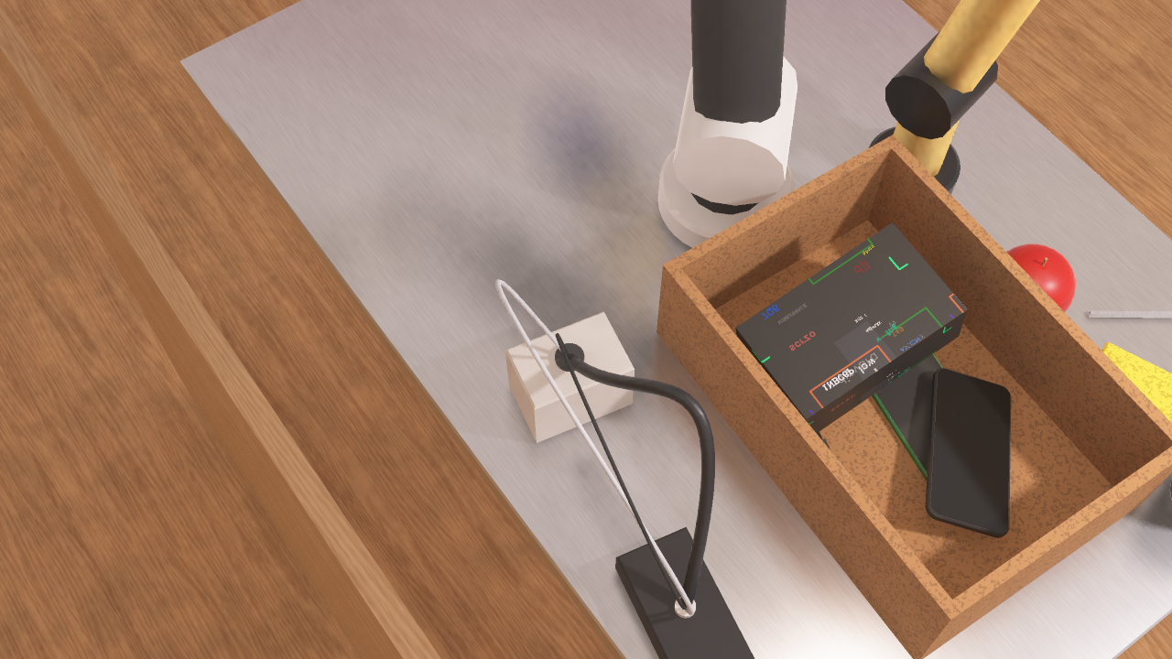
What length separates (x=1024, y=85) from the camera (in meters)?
2.22

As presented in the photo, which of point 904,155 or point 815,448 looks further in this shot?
point 904,155

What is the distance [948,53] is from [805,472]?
38.4 centimetres

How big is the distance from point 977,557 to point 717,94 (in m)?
0.46

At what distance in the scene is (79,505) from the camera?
1846mm

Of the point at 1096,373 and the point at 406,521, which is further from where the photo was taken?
the point at 406,521

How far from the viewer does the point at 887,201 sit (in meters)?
1.28

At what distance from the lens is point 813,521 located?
1.15 m

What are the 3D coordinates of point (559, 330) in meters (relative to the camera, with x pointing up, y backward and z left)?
(-0.001, -1.185, 0.023)

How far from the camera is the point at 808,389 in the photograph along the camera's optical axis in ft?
3.72

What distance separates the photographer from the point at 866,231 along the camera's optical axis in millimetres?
1320

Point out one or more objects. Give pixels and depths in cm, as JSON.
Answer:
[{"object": "phone", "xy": [969, 453], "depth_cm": 117.4}]

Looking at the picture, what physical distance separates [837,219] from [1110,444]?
322 mm

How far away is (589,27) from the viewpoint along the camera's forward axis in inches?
57.32

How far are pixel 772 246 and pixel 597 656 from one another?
28.73 inches

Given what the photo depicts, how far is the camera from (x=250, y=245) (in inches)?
81.07

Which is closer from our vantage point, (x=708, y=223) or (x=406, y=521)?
(x=708, y=223)

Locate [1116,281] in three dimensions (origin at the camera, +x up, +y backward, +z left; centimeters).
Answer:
(4.7, -129.5, -51.6)
